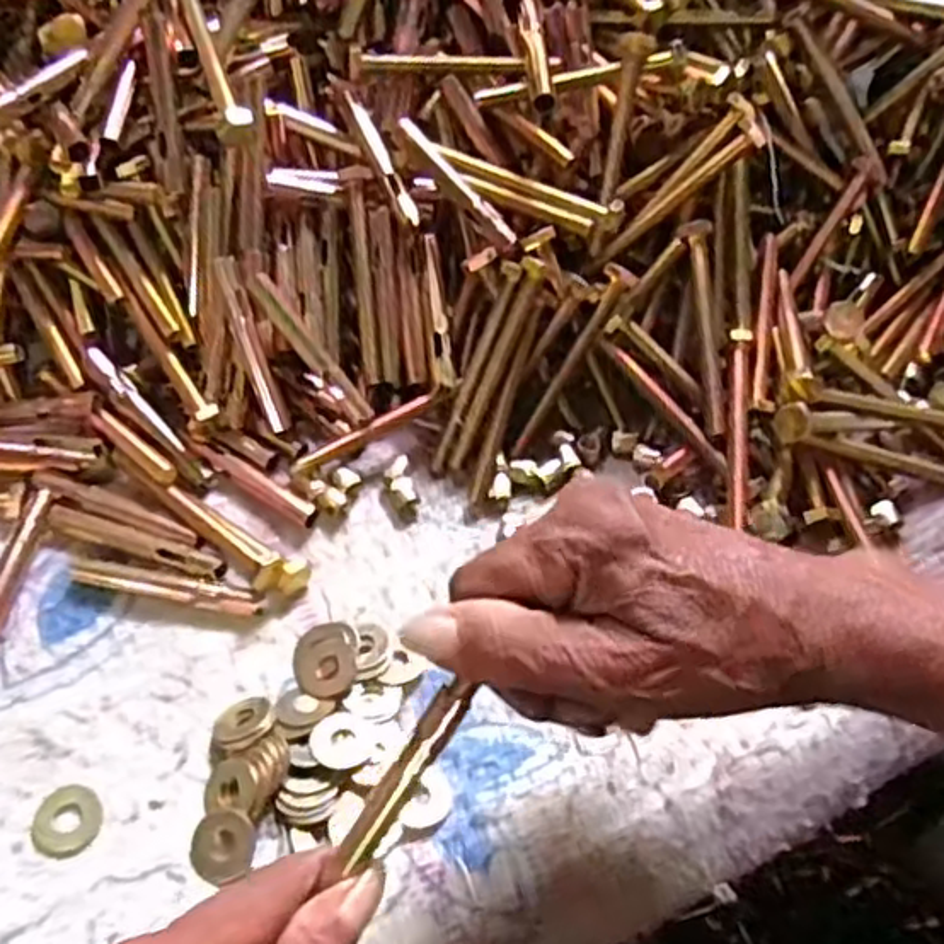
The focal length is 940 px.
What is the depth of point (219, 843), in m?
0.349
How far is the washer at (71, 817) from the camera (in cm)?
35.4
